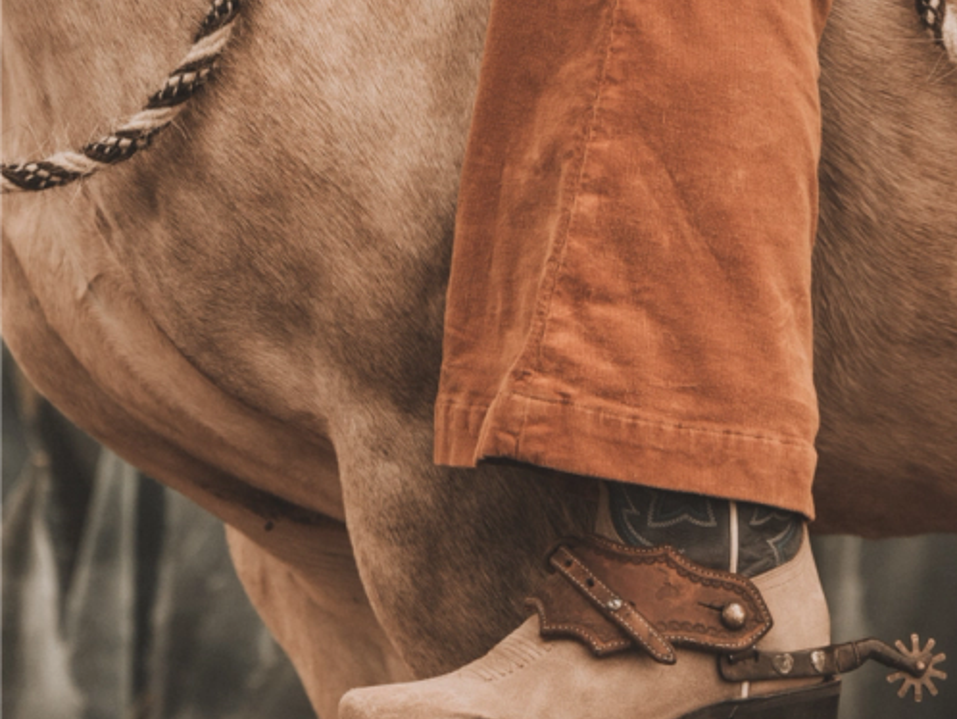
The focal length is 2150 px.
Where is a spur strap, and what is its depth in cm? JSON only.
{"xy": [646, 600], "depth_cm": 124.1}
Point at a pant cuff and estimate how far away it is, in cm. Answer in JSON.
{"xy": [629, 448], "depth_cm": 121.3}
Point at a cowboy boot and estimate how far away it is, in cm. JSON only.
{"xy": [631, 652], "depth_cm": 123.0}
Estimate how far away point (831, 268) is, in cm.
140.2
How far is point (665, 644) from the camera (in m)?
1.226
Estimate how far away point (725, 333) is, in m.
1.233
